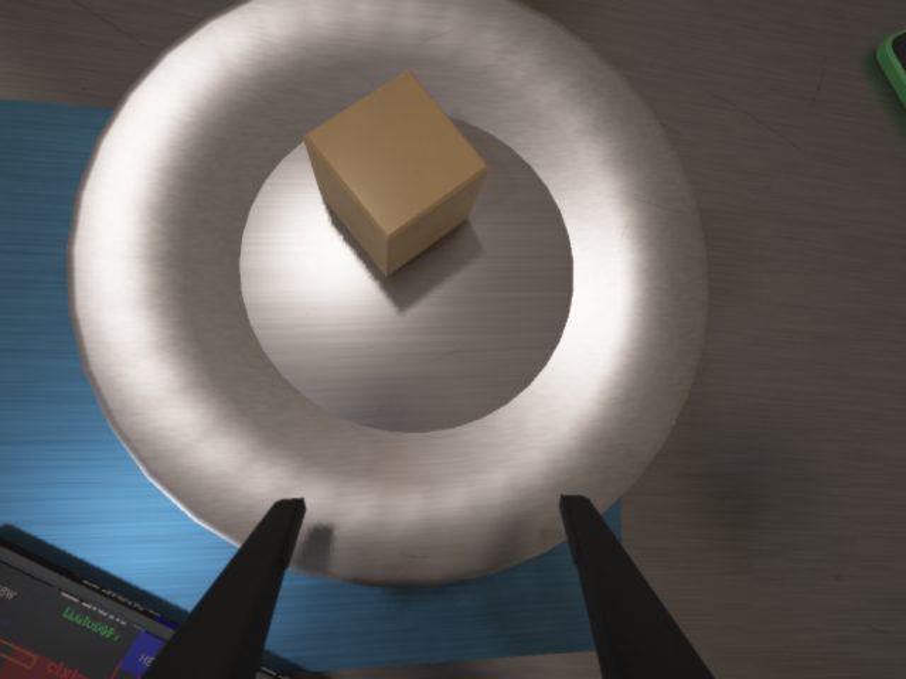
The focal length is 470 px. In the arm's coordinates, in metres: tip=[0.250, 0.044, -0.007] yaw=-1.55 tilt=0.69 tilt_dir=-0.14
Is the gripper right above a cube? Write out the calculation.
Cube: pixel (395, 171)
Spot straight below the gripper: (419, 476)
Gap right in the image ≈ -0.012 m
Gap up in the image ≈ 0.106 m
Image right, in the arm's axes = (cos(yaw), sin(yaw)) = (cos(-1.55), sin(-1.55)) = (0.021, -1.000)
Image up, in the arm's axes = (-sin(yaw), cos(yaw)) = (1.000, 0.021)
Move = gap right × image right + gap up × image up = -0.012 × (0.021, -1.000) + 0.106 × (1.000, 0.021) = (0.106, 0.014) m
New position = tip + move = (0.250, 0.044) + (0.106, 0.014) = (0.356, 0.058) m
Length of the move = √(0.106² + 0.014²) = 0.107 m
Lined up (within 0.02 m)? 0.107 ≥ 0.02, so no
